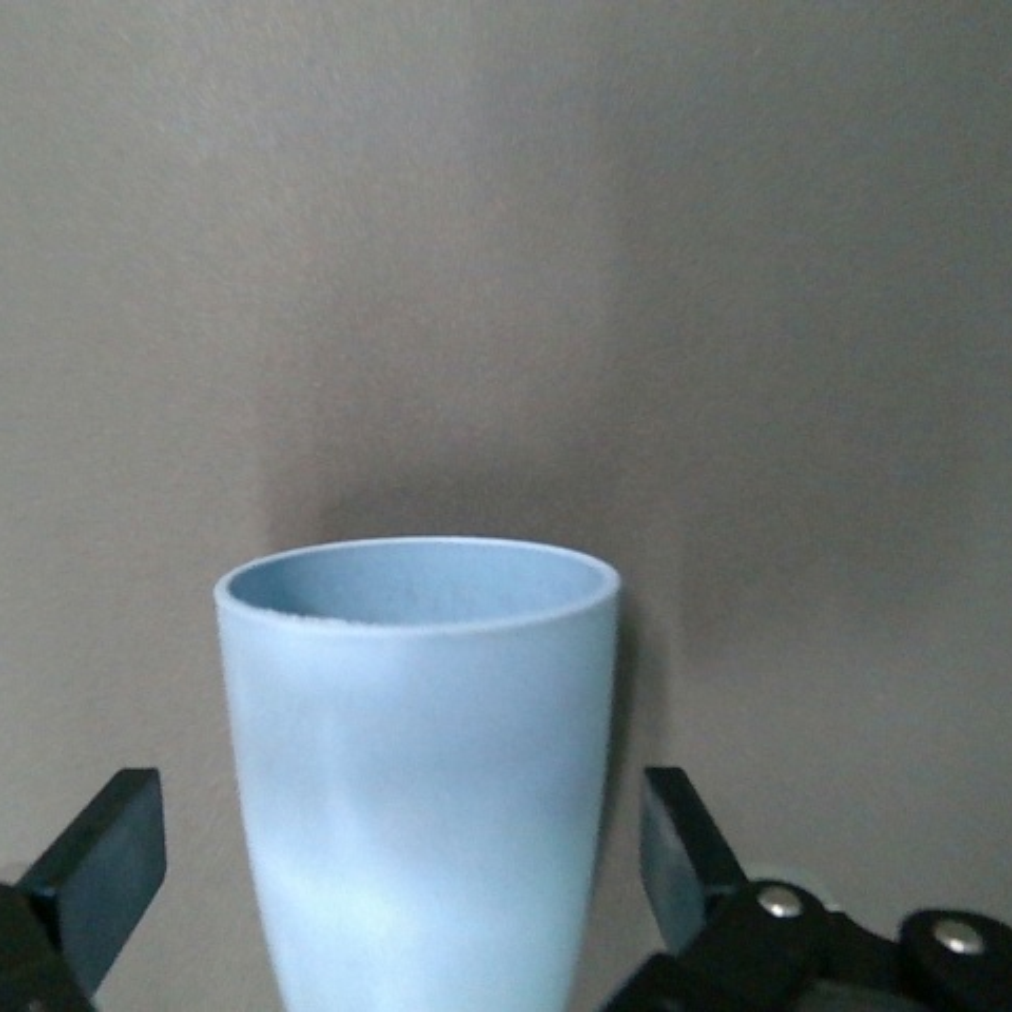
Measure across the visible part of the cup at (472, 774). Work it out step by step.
Real size ≈ 7.7 cm
Opposite edges: (237, 774), (604, 774)
Size in pixels = 604 − 237 = 367 px
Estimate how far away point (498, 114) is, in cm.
19.3
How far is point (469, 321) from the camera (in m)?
0.195
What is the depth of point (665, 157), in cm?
19.0
